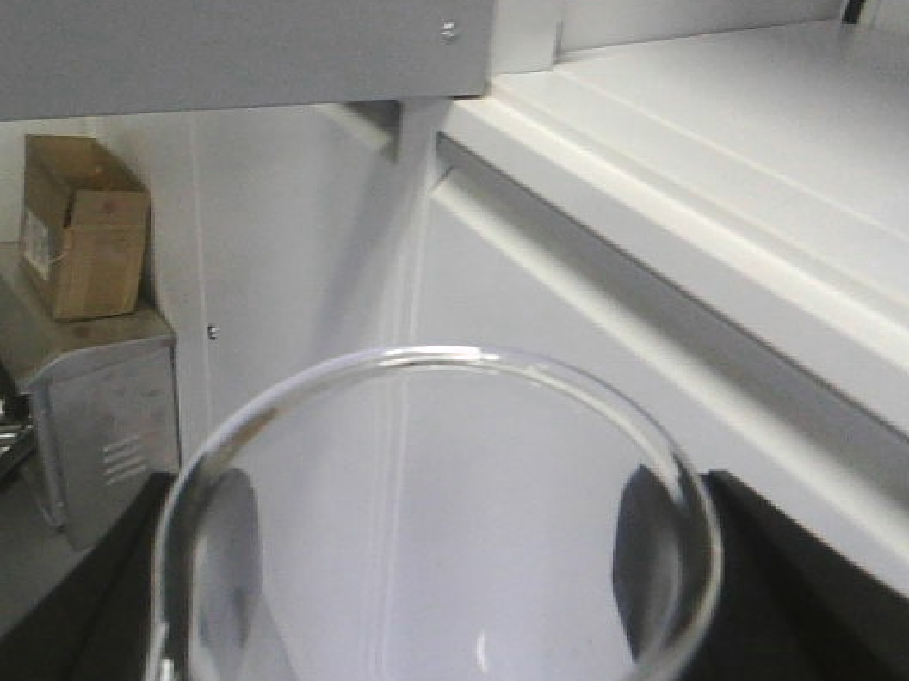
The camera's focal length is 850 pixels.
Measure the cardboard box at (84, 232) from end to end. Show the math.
Real span ~ 29.2 cm
Endpoints: (79, 316), (90, 138)
Span in the image = sqrt((90 - 79)**2 + (316 - 138)**2) = 178 px
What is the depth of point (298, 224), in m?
0.778
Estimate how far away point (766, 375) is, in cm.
38.0
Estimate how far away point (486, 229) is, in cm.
53.6
